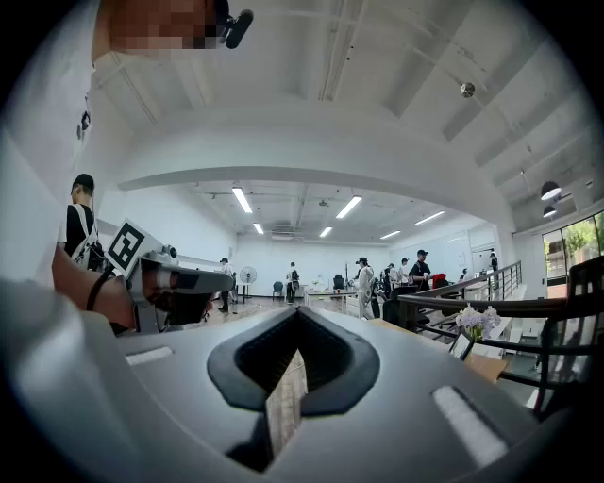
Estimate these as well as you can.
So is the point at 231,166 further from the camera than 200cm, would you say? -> No
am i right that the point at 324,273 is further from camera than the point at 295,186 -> Yes
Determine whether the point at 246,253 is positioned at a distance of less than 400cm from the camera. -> No
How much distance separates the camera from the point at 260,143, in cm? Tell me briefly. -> Estimated at 123cm.
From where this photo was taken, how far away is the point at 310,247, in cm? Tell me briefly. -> The point at 310,247 sits about 600cm away.
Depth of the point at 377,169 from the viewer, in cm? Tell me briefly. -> 132cm.
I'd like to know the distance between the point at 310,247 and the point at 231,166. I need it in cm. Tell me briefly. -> Approximately 504cm.
